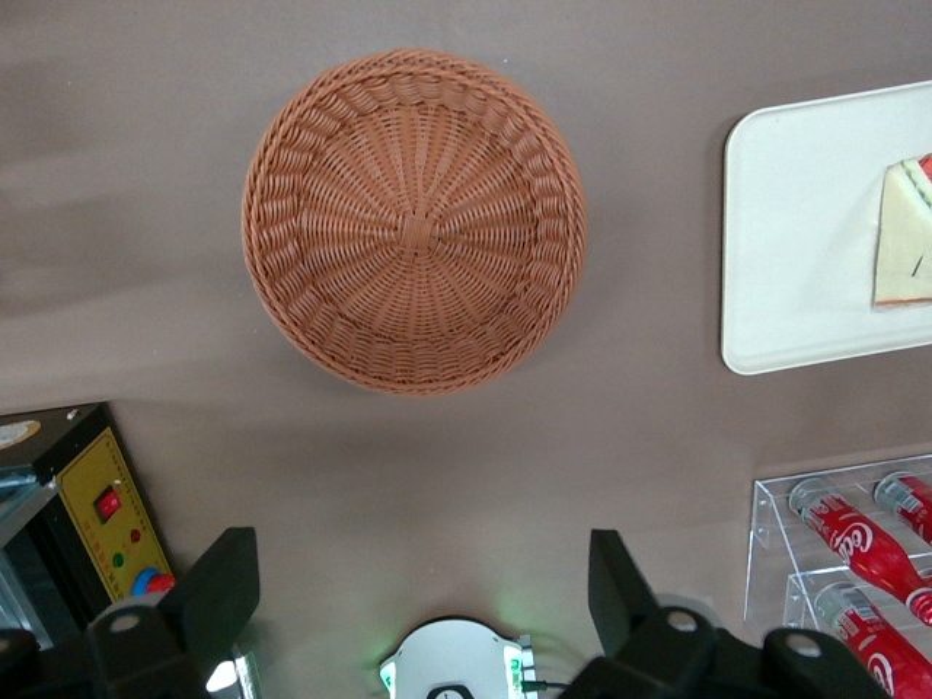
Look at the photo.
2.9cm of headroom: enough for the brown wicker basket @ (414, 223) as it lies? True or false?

False.

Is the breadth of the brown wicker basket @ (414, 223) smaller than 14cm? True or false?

False.

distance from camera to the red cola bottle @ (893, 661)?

Around 54.0cm.

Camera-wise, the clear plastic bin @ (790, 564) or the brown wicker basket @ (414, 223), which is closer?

The brown wicker basket.

